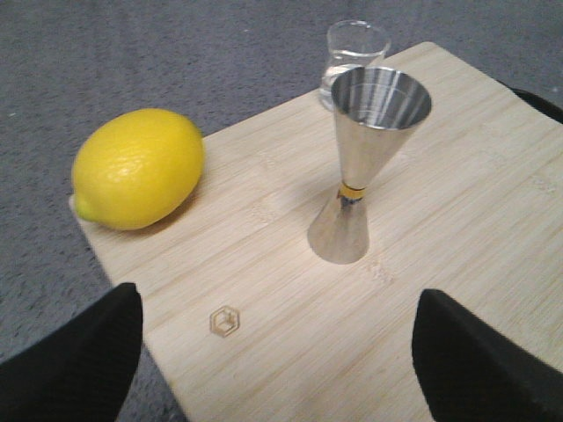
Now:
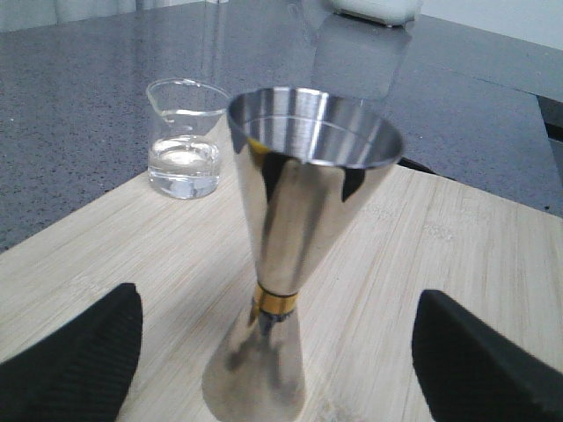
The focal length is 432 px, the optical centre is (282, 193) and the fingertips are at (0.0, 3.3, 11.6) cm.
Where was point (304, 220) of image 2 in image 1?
[361, 152]
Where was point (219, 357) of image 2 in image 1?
[320, 216]
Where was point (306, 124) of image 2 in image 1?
[384, 89]
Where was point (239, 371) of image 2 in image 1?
[326, 226]
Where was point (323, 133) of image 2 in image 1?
[393, 95]
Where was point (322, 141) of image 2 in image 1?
[391, 101]
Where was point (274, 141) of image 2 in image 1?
[362, 100]
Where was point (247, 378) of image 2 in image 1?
[330, 230]
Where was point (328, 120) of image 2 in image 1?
[397, 87]
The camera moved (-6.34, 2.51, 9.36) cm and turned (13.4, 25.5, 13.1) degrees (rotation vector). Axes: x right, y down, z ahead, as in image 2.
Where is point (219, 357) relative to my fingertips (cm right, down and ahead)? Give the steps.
Match in image 1: (320, 216)
Lens distortion: small
Corrected for the turn = (320, 216) rotated by (-13.4, -25.5, -13.1) degrees = (137, 339)
Parallax in x = 137 - 219 = -82 px
Pixels from centre = 137 - 282 = -145 px
Depth = (focal length · move right - pixels from centre · move ahead) / parallax = (432 · (-6.34) - (-145) · 9.36) / (-82) = (-2738.88 - (-1357.2)) / (-82) = -1381.68 / (-82) = 16.8 cm
Right of the camera = (x - centre x) · depth / focal length = (219 - 282) · 16.8 / 432 = -2.5 cm
Down from the camera = (y - centre y) · depth / focal length = (357 - 193) · 16.8 / 432 = 6.4 cm
From the fingertips = (right, down, depth) - fingertips = (-2.5, 6.4, 16.8) - (0.0, 3.3, 11.6) = (-2.5, 3.1, 5.2) cm
Between the fingers? no
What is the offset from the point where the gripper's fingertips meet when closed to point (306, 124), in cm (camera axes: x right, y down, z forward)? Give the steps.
Match in image 1: (384, 89)
Lens distortion: small
Corrected for the turn = (384, 89) rotated by (-13.4, -25.5, -13.1) degrees = (175, 195)
Parallax in x = 175 - 306 = -131 px
Pixels from centre = 175 - 282 = -107 px
Depth = (focal length · move right - pixels from centre · move ahead) / parallax = (432 · (-6.34) - (-107) · 9.36) / (-131) = (-2738.88 - (-1001.52)) / (-131) = -1737.36 / (-131) = 13.3 cm
Right of the camera = (x - centre x) · depth / focal length = (306 - 282) · 13.3 / 432 = 0.7 cm
Down from the camera = (y - centre y) · depth / focal length = (124 - 193) · 13.3 / 432 = -2.1 cm
From the fingertips = (right, down, depth) - fingertips = (0.7, -2.1, 13.3) - (0.0, 3.3, 11.6) = (0.7, -5.4, 1.7) cm
Between the fingers? no
